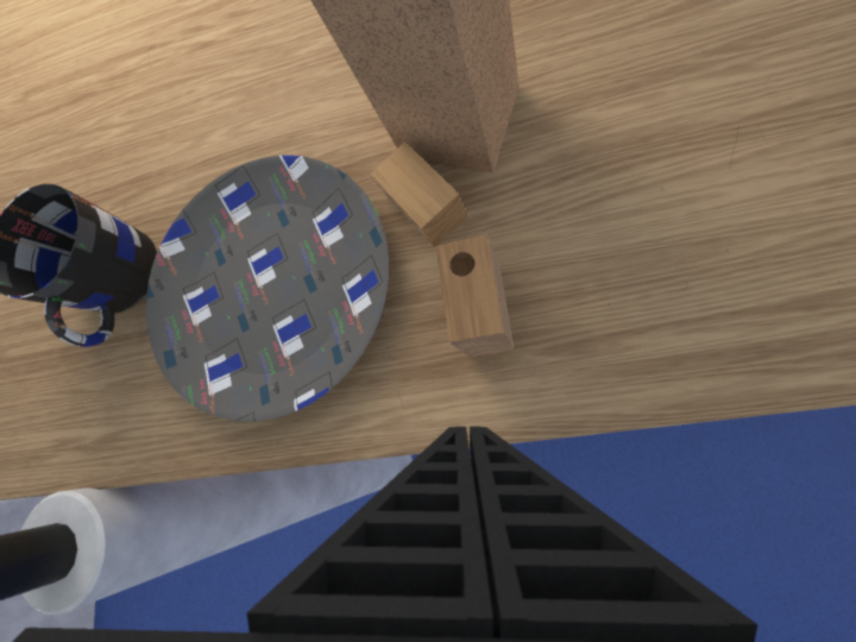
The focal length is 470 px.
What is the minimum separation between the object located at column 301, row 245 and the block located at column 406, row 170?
1.2 centimetres

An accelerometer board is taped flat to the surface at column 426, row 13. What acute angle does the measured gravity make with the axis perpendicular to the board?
90°

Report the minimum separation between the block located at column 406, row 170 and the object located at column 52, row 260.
21.8 centimetres

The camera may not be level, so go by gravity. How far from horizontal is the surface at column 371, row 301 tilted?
23°

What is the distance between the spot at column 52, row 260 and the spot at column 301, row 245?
23.0 centimetres

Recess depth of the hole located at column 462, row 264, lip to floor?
1.1 centimetres

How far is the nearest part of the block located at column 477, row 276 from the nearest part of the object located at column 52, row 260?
27.1 centimetres

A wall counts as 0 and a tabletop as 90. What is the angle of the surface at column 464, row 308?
90°

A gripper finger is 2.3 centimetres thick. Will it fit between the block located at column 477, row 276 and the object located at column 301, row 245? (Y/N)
Y

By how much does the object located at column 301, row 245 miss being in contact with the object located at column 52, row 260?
1.0 centimetres

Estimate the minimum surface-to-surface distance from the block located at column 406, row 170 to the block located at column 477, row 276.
3.1 centimetres

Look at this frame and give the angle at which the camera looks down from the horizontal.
71°

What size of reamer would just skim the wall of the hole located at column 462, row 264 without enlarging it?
1.5 centimetres

